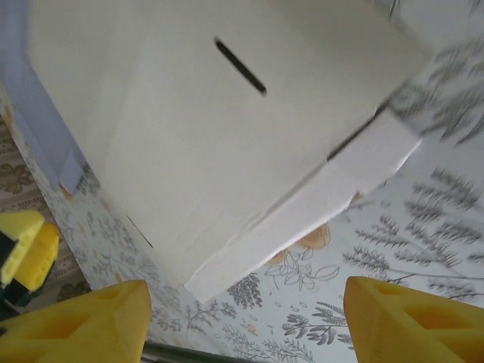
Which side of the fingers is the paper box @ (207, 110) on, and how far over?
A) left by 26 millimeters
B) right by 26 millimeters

A

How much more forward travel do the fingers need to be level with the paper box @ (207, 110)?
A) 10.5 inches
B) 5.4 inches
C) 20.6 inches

B

